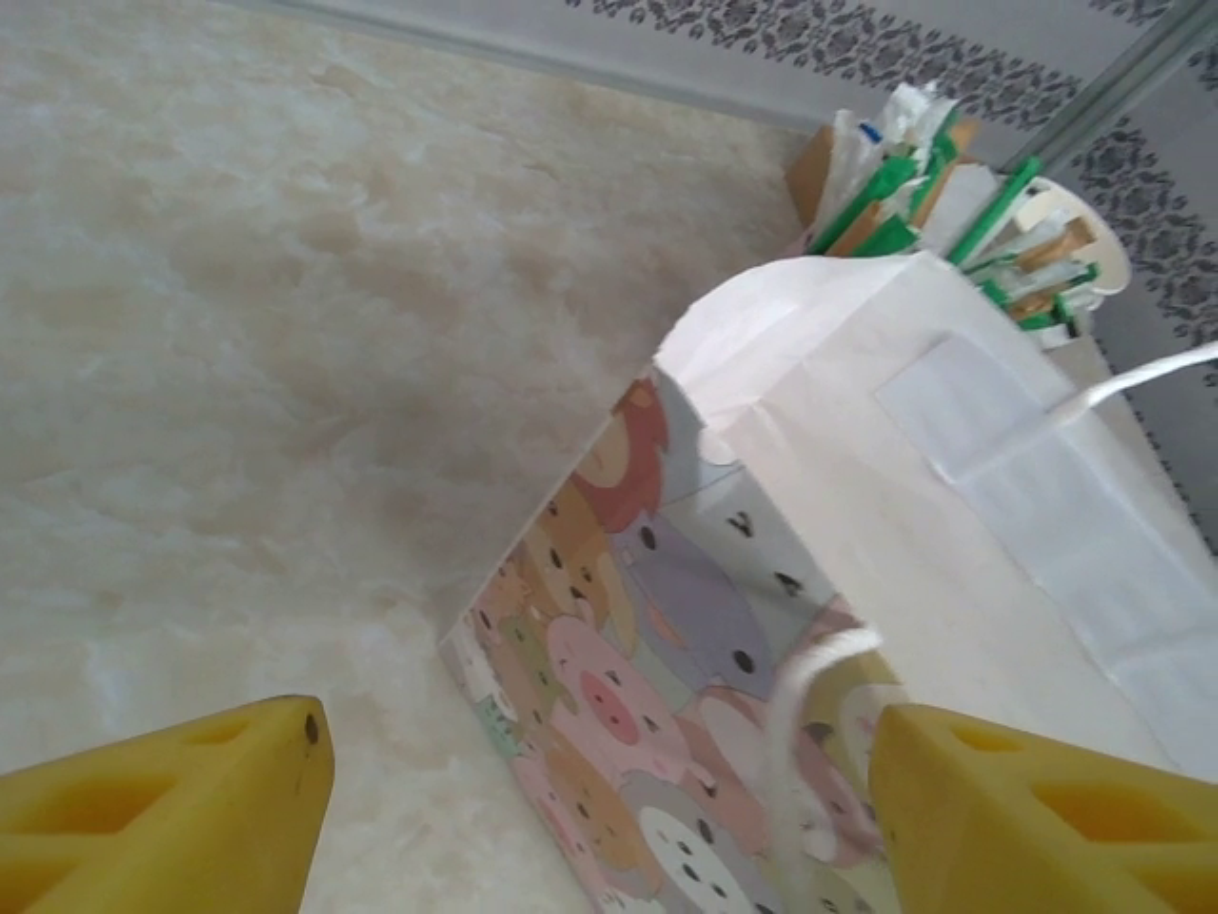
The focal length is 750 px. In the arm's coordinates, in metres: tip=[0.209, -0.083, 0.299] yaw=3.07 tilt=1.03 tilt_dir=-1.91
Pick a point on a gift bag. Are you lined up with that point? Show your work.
Gift bag: at (767, 499)
Spot straight below the gripper: (339, 844)
Error right in the image ~ 0.044 m
Error up in the image ~ 0.052 m
Image right, in the arm's axes = (cos(yaw), sin(yaw)) = (cos(3.07), sin(3.07)) = (-0.997, 0.072)
Image up, in the arm's axes = (-sin(yaw), cos(yaw)) = (-0.072, -0.997)
Move = error right * image right + error up * image up = 0.044 * (-0.997, 0.072) + 0.052 * (-0.072, -0.997) = (-0.048, -0.049) m
Goal = tip + move = (0.209, -0.083) + (-0.048, -0.049) = (0.161, -0.132) m
Length of the move = sqrt((-0.048)**2 + (-0.049)**2) = 0.069 m
Lined up (within 0.02 m)? 0.069 >= 0.02, so no
